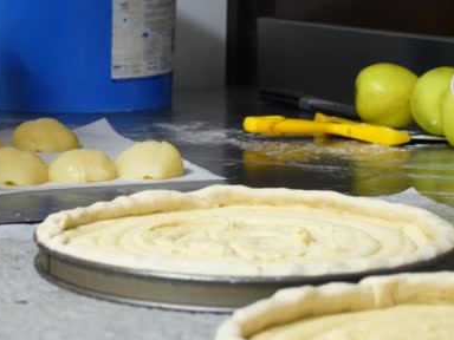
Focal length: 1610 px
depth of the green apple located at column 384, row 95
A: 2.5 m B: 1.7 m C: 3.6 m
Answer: B
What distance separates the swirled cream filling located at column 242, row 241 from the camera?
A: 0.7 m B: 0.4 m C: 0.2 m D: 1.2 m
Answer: D
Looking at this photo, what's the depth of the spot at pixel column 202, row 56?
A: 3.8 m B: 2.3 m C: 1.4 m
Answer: B
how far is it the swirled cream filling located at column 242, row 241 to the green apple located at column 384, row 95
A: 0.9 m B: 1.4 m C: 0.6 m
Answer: C
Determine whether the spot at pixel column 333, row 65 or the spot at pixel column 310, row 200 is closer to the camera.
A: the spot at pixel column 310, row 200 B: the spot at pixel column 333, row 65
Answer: A
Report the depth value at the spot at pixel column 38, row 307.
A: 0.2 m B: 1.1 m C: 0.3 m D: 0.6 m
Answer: B
